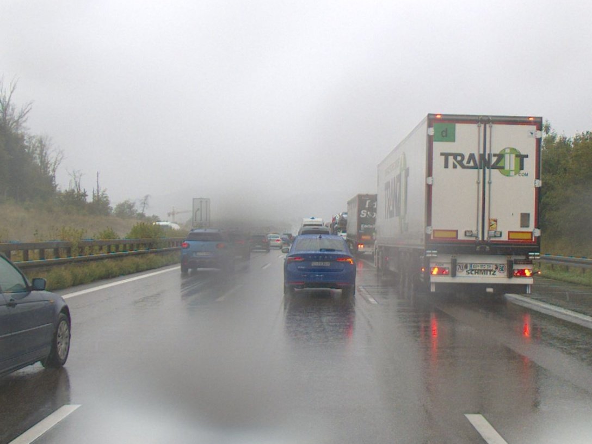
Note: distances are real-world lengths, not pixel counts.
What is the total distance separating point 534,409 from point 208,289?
51.2ft

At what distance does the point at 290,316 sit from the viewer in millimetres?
20345

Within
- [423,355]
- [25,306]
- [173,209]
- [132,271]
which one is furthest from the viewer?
[173,209]

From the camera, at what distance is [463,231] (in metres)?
19.2

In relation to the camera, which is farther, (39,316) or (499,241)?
(499,241)

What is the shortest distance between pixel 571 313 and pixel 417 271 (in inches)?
136

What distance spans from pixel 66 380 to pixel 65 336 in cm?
65

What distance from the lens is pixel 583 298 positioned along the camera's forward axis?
1896 centimetres

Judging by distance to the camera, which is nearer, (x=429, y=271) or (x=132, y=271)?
(x=429, y=271)

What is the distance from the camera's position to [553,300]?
19087 mm

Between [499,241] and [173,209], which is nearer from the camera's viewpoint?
[499,241]

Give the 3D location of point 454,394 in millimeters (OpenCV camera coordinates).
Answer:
(1508, 1570, 8317)

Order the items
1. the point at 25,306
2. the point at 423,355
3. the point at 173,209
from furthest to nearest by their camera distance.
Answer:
1. the point at 173,209
2. the point at 423,355
3. the point at 25,306

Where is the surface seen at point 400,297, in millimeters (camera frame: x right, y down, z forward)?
(2327, 1608, 19397)

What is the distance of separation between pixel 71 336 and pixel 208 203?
54484mm

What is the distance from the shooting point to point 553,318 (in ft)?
62.4

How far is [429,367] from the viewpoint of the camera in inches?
755

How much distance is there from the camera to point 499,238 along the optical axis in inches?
758

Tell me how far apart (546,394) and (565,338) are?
50.7 inches

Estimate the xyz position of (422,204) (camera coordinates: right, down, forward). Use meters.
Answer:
(2.81, -0.37, 19.37)

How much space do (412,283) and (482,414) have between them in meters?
12.0

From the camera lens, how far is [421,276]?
63.4 ft

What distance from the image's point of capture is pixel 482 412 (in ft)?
24.2
